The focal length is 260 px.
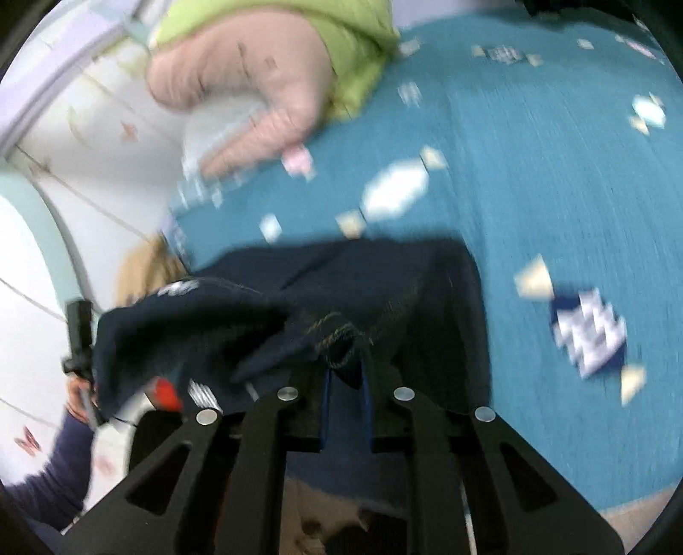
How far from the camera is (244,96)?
1.305 ft

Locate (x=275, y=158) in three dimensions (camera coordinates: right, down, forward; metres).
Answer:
(-0.141, -0.265, 0.518)

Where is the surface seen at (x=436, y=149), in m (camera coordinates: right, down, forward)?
(0.141, -0.194, 0.337)

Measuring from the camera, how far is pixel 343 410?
0.569 feet

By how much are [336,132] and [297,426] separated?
562 mm

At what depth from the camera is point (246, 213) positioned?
56.9cm

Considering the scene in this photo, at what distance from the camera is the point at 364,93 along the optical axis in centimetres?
46.7

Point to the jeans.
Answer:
(376, 278)

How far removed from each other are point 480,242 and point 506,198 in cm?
6.9

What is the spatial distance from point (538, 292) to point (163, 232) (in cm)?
110.6

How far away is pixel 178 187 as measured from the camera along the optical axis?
793 mm

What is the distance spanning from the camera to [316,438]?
2.43 inches

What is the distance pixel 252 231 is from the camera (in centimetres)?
52.3

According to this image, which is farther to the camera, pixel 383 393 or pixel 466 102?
pixel 466 102

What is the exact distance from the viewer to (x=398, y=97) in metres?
0.44

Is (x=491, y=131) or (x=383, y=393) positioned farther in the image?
(x=491, y=131)

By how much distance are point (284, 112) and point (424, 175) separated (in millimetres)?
287

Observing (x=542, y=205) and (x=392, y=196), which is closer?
(x=542, y=205)
